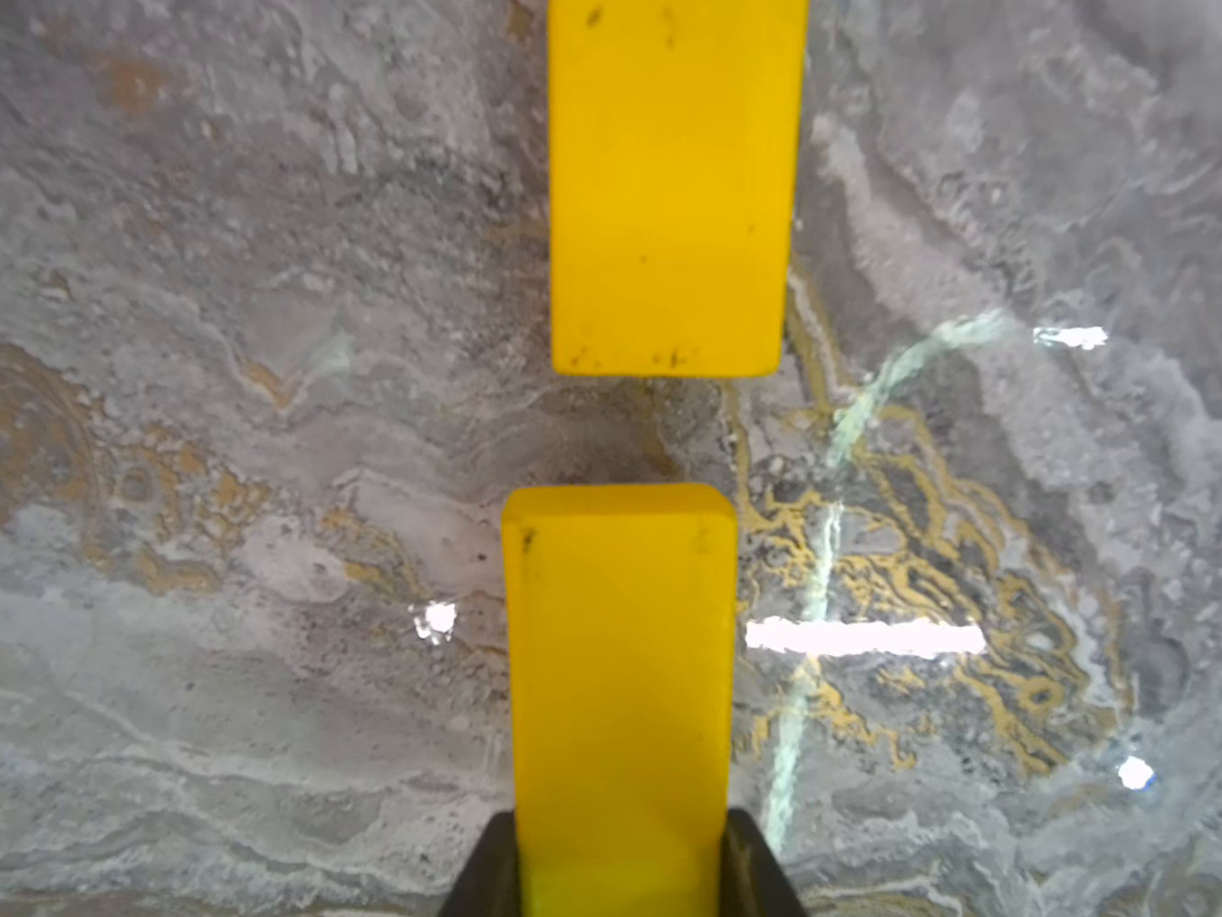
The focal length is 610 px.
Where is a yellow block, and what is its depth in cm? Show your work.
Location: (673, 36)
Opposite edges: (551, 168), (794, 168)
Size in pixels = 794 - 551 = 243 px
Physical size: about 2.9 cm
Distance = focal length * physical size / size in pixels = 610 * 2.9 / 243 = 7.3 cm
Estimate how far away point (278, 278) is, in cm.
8.8
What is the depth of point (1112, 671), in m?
0.110
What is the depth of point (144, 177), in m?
0.084
